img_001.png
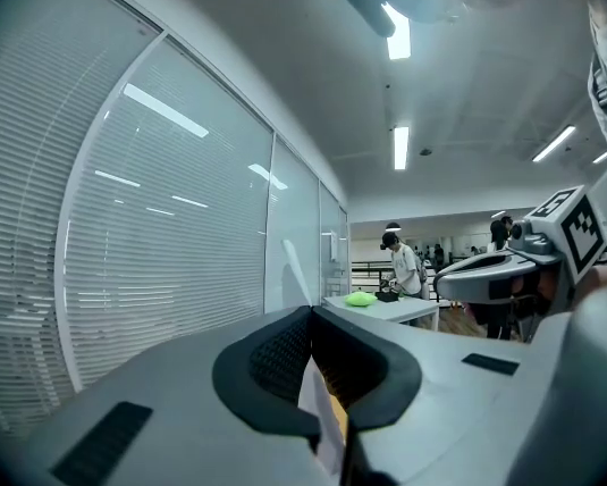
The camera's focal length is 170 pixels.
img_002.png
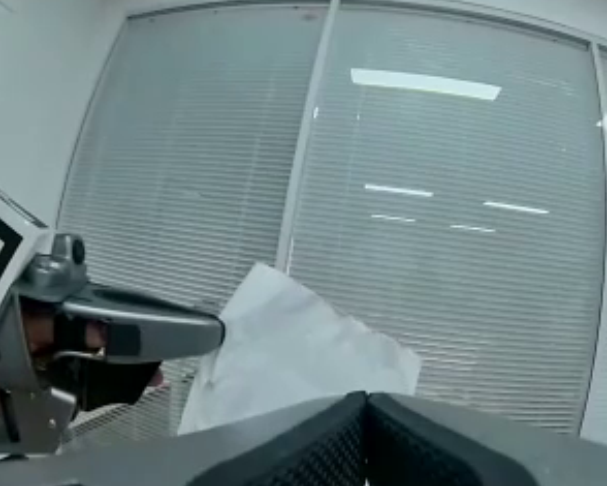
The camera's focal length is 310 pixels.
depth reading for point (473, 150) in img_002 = 87 cm
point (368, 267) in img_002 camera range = 92 cm
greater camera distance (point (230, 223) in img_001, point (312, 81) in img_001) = Point (312, 81) in img_001
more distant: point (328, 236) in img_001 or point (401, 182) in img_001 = Point (401, 182) in img_001
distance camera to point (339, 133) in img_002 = 99 cm
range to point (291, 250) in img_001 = 142 cm
